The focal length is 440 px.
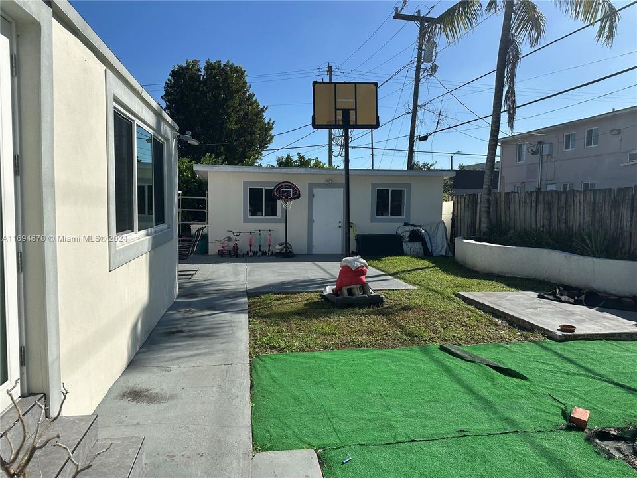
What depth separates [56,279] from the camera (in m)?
2.67

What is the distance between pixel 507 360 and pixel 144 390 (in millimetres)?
3670

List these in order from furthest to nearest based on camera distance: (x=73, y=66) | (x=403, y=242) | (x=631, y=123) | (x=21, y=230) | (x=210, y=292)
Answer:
(x=631, y=123) → (x=403, y=242) → (x=210, y=292) → (x=73, y=66) → (x=21, y=230)

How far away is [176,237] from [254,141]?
69.9ft

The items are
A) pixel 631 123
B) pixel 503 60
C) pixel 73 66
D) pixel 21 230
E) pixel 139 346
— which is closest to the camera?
pixel 21 230

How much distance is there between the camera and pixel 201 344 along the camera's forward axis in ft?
17.2

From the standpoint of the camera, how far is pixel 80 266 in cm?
314

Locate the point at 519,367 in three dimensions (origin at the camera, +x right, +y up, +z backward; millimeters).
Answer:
(2060, -1313, -4500)

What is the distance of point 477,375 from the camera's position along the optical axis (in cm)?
428

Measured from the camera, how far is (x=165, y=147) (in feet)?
22.5

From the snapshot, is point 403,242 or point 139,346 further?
point 403,242

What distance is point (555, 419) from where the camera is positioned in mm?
3414

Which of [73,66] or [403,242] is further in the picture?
[403,242]

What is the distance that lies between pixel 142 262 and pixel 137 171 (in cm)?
107

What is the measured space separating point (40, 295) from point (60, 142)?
3.30 ft

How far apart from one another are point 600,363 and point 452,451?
267cm

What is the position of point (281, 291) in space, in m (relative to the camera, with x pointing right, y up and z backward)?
(-0.72, -1.00, -8.43)

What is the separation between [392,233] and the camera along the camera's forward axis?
50.5ft

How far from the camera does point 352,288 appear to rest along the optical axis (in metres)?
7.15

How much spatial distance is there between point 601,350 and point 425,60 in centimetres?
1537

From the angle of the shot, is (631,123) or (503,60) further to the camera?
(631,123)

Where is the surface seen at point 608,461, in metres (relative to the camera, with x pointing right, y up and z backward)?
(1.89, -1.45, -2.88)

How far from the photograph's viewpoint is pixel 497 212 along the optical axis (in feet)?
42.5
